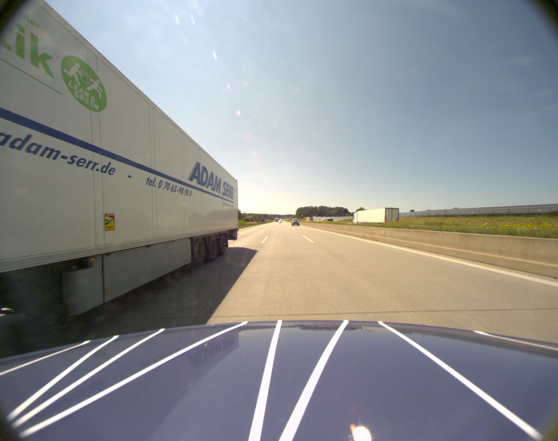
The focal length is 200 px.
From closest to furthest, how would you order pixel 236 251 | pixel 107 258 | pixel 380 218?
1. pixel 107 258
2. pixel 236 251
3. pixel 380 218

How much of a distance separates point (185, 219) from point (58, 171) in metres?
3.04

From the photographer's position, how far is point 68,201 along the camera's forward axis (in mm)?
2366

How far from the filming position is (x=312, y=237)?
17.8 m

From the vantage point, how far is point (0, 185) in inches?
70.3

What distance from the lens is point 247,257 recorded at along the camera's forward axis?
891 centimetres

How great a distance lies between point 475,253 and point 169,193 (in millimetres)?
9350

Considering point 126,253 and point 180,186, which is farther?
point 180,186

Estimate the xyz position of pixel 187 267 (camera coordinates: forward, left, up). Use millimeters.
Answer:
(5519, 2596, -1262)

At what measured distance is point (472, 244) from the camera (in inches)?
261

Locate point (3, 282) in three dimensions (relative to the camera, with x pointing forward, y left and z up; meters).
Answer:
(1.78, 2.52, -0.55)

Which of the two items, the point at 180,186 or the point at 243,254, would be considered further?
the point at 243,254

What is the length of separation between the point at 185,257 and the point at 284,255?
4.74m

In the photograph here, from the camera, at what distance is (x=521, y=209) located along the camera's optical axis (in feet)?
139

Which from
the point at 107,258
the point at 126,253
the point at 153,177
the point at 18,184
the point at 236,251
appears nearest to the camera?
the point at 18,184

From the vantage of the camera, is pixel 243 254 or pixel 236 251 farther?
pixel 236 251

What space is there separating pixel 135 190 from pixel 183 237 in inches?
74.4

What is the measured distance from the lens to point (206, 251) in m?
7.09

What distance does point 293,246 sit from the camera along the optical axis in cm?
1217

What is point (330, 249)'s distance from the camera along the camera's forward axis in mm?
10705

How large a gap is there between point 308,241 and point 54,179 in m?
13.4

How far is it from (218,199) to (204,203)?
1.58 m

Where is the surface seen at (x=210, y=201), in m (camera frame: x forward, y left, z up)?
(7.17, 2.55, 0.78)
